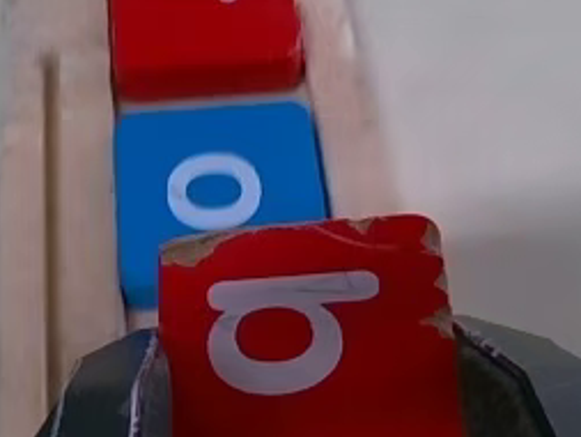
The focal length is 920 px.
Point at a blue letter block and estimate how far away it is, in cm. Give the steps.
Location: (219, 166)
Edge pixels: (116, 210), (324, 197)
Size in pixels = sqrt((324 - 116)^2 + (210 - 197)^2) = 208 px
True size: about 3.0 cm
Depth = focal length * true size / size in pixels = 920 * 3.0 / 208 = 13.3 cm
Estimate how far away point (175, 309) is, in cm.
9.9
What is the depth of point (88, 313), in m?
0.13
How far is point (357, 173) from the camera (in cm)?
13.8
